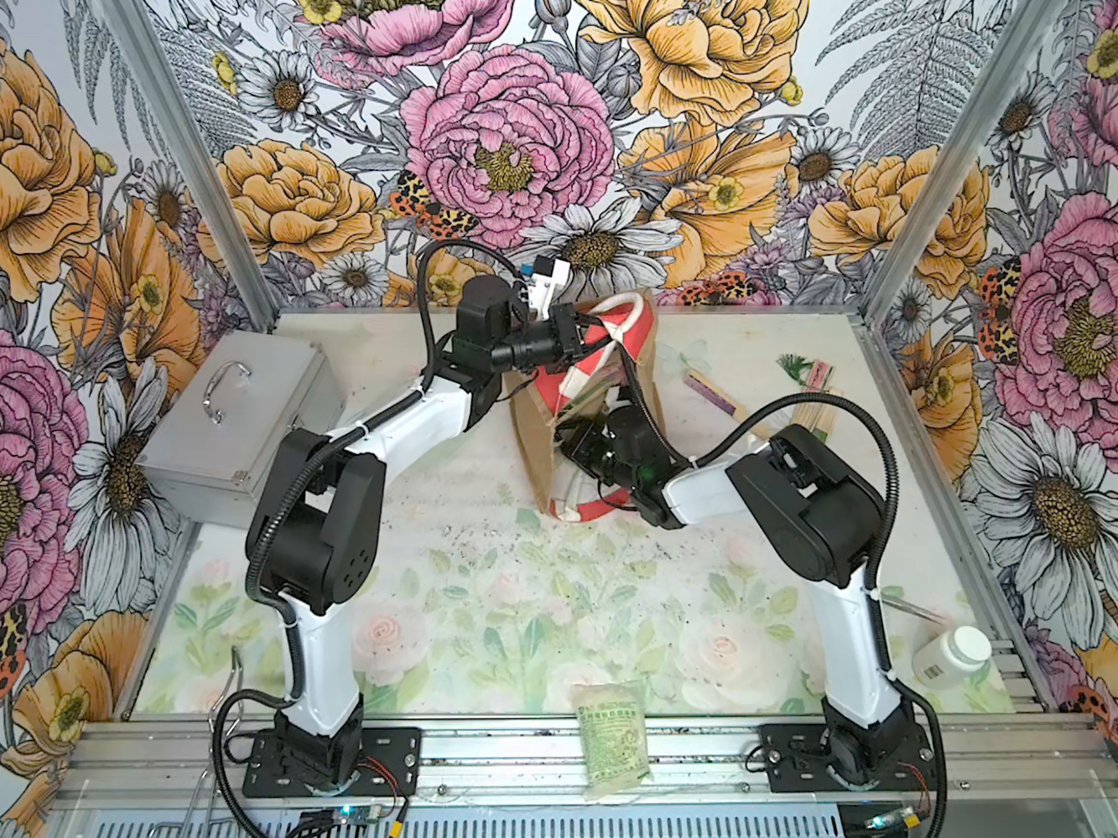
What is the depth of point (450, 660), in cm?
83.0
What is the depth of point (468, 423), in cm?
71.0
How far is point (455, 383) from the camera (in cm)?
70.0
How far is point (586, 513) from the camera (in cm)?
95.1
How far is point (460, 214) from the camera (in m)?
1.109
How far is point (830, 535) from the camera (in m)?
0.558
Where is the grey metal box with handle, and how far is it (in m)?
(262, 384), 0.925 m
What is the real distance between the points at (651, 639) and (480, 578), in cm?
24.8
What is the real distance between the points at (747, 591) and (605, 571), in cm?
19.9
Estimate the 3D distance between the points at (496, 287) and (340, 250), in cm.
56.1
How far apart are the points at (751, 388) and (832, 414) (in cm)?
13.6
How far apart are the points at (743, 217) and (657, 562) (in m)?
0.615
